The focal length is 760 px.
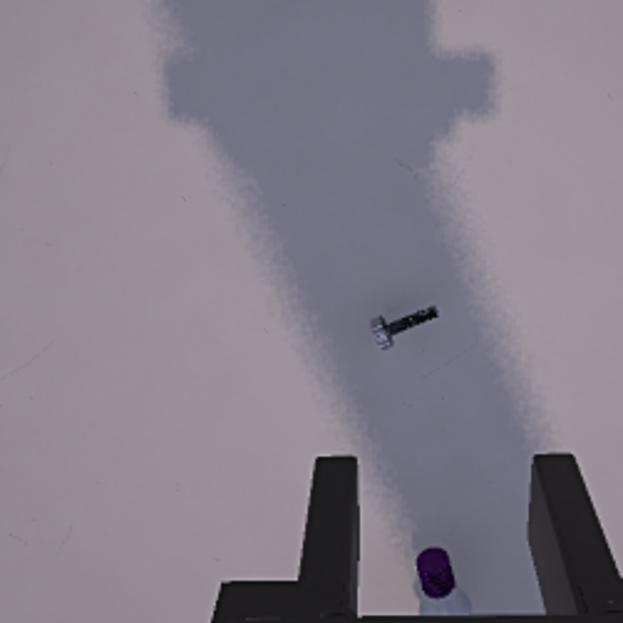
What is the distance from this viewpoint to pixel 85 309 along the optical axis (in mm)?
290

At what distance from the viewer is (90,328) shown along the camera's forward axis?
29.3cm

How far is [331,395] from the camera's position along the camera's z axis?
297 millimetres

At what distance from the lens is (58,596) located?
0.350m

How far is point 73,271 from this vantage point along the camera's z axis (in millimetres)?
284

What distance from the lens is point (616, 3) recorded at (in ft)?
0.746

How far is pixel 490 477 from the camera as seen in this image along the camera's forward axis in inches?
12.11

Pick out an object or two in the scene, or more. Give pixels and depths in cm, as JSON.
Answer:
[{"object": "bulb", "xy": [440, 587], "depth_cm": 31.1}, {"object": "bolt", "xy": [398, 326], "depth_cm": 27.4}]

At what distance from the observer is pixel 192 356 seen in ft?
0.967
